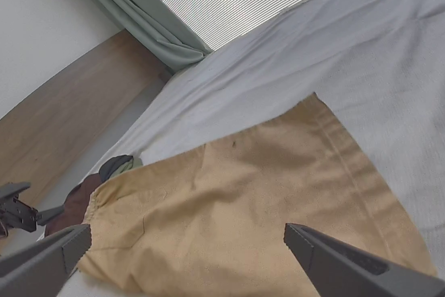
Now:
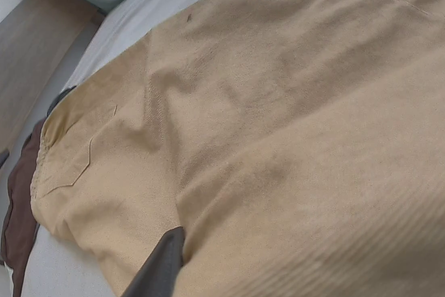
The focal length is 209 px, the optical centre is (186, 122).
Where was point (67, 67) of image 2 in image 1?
[127, 118]
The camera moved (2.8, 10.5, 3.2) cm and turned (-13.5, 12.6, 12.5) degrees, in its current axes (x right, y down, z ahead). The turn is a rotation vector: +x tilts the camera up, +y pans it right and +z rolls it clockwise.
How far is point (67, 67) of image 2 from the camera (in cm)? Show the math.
Match in image 1: (127, 118)
Lens distortion: too large to triangulate
Estimated depth ≈ 100.2 cm
